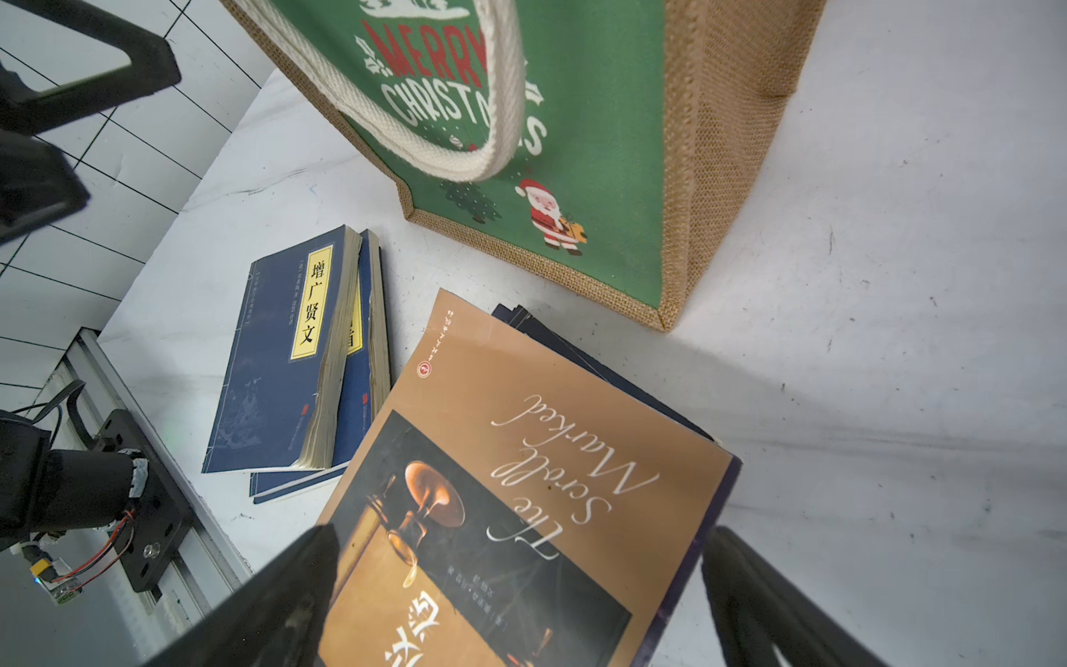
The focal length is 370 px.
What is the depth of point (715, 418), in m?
0.209
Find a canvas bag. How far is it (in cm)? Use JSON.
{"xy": [568, 130], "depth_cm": 15.7}
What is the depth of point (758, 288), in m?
0.222
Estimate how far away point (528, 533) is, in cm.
15.2
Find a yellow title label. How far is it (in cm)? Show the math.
Position in the image: (317, 276)
Opposite edges: (304, 357), (321, 248)
Apparent span = sqrt((321 - 304)**2 + (357 - 248)**2) = 110 px
Physical span ~ 9.0 cm
Distance = focal length * physical span / apparent span = 370 * 9.0 / 110 = 30.3 cm
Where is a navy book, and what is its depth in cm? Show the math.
Position in the image: (275, 418)
Opposite edges: (266, 470), (296, 245)
Apparent span = sqrt((296 - 266)**2 + (470 - 245)**2) = 227 px
Physical span ~ 18.3 cm
Distance = focal length * physical span / apparent span = 370 * 18.3 / 227 = 29.8 cm
